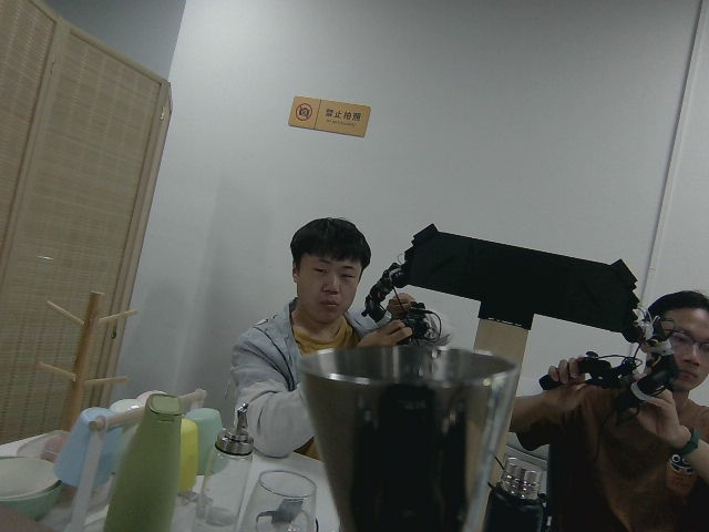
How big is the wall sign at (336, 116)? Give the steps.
True size ≈ 38.8 cm
Edge pixels: (291, 110), (366, 121)
Size in pixels = √((366 - 291)² + (121 - 110)²) = 76 px
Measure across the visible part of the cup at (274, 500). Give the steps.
True size ≈ 6.8 cm
Edge pixels: (248, 500), (315, 500)
Size in pixels = 315 - 248 = 67 px
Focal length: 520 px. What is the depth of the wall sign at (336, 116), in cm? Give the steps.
Distance = focal length · true size / size in pixels = 520 · 38.8 / 76 = 265.5 cm
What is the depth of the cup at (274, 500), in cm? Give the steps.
Distance = focal length · true size / size in pixels = 520 · 6.8 / 67 = 52.8 cm
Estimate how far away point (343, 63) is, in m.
2.50
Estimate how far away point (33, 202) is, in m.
1.47
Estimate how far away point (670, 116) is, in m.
2.15
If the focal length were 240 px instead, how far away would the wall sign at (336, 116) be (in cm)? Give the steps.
Distance = focal length · true size / size in pixels = 240 · 38.8 / 76 = 122.5 cm
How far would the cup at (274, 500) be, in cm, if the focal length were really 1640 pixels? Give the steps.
Distance = focal length · true size / size in pixels = 1640 · 6.8 / 67 = 166.4 cm
